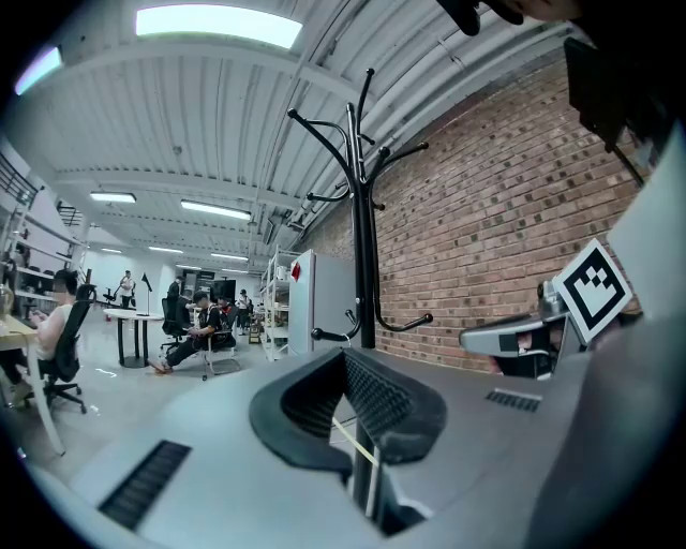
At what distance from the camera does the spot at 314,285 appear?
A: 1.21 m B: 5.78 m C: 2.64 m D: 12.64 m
A: 1.21 m

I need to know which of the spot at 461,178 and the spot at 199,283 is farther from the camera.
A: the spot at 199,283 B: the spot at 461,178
A: the spot at 199,283

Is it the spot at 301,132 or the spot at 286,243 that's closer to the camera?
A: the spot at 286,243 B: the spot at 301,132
B: the spot at 301,132

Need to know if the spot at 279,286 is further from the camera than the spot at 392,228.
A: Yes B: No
A: Yes

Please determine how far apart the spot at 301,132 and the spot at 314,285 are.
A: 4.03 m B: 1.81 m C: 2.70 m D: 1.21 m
B: 1.81 m

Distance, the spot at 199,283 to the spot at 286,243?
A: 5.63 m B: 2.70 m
B: 2.70 m

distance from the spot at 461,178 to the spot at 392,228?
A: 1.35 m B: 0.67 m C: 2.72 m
B: 0.67 m

